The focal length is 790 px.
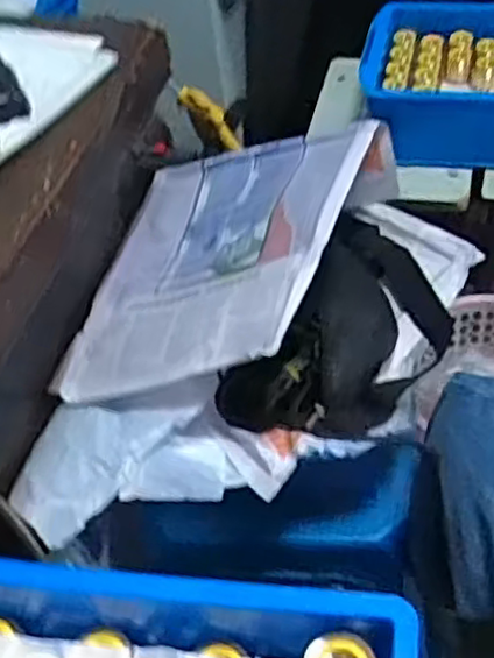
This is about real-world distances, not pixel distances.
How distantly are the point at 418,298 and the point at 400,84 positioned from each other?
0.439 metres

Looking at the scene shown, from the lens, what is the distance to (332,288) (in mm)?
752

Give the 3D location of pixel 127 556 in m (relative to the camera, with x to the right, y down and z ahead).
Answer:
(-0.113, 0.216, 0.743)

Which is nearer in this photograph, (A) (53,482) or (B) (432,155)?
(A) (53,482)

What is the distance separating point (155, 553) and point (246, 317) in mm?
262

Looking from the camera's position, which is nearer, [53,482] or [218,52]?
[53,482]

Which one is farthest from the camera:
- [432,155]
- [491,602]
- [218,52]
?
[218,52]

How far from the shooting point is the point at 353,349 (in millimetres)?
697

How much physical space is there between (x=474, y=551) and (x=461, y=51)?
0.773m

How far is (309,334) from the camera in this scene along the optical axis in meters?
0.686

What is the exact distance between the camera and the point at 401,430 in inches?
26.51

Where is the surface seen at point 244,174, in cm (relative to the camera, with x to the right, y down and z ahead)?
(-0.2, -15.7, 83.7)

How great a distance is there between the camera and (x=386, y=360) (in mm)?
701

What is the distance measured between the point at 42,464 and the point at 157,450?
104 millimetres

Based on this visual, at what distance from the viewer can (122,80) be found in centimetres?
70.4

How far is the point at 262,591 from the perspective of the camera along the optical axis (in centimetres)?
44.0

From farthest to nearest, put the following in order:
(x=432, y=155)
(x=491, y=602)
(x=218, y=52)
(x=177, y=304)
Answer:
1. (x=218, y=52)
2. (x=432, y=155)
3. (x=177, y=304)
4. (x=491, y=602)

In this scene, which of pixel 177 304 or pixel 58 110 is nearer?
pixel 58 110

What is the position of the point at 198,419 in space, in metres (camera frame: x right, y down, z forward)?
(-0.042, 0.080, 0.692)

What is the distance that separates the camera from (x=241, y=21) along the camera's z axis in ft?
4.744

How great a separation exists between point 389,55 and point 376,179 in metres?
0.349

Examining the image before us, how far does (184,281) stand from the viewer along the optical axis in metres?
0.750

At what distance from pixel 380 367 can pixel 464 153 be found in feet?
1.536
